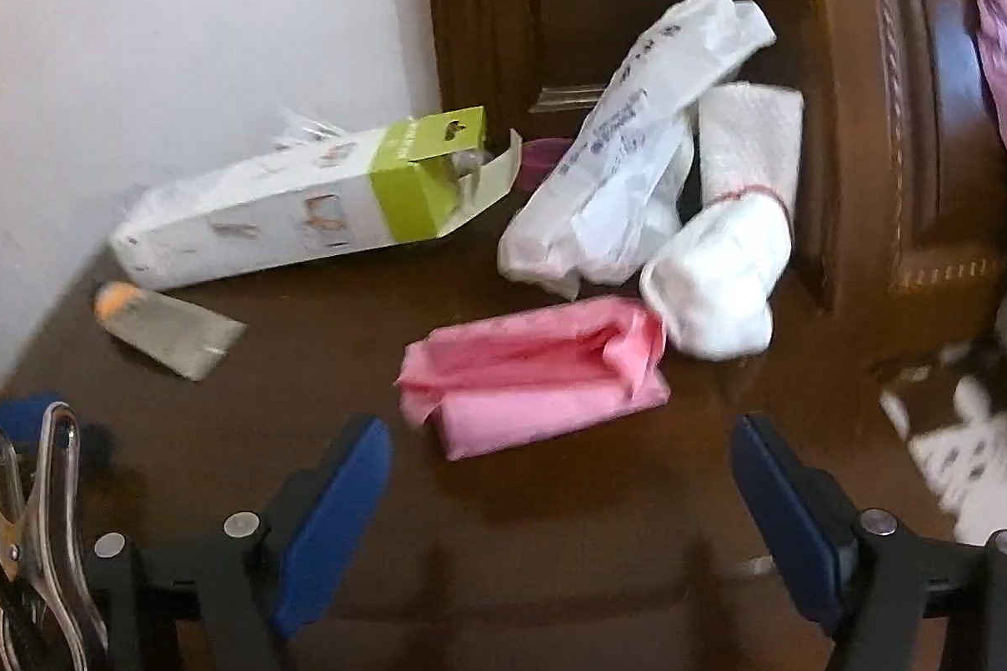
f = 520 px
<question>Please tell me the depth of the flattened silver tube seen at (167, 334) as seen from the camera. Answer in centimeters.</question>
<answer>18.9 cm.</answer>
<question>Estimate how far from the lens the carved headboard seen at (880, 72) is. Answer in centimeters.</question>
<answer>18.9 cm.</answer>
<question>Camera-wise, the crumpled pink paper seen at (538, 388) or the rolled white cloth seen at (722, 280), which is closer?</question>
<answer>The crumpled pink paper.</answer>
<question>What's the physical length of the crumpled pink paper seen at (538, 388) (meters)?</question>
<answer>0.078 m.</answer>
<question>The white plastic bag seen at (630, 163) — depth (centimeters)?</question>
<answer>16.5 cm.</answer>
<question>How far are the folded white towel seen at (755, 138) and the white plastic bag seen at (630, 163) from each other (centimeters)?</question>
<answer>8.2 cm.</answer>
